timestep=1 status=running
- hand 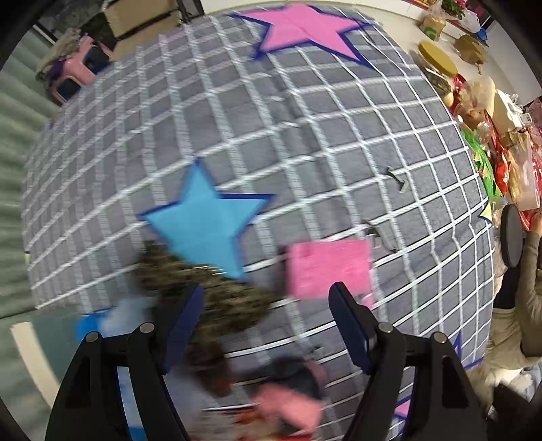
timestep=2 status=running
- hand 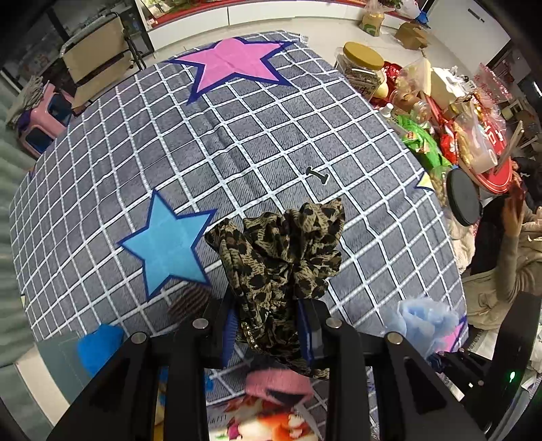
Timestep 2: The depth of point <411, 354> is 0.05 metres.
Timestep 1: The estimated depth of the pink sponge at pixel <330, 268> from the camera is 0.16 metres.
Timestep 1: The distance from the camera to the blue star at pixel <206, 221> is 0.18 metres.
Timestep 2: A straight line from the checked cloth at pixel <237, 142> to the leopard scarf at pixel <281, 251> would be 0.20 metres long.
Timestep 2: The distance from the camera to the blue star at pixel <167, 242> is 0.22 metres.
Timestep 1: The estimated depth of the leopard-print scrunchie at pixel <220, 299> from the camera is 0.15 metres.
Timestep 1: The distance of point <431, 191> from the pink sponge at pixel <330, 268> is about 0.15 metres.
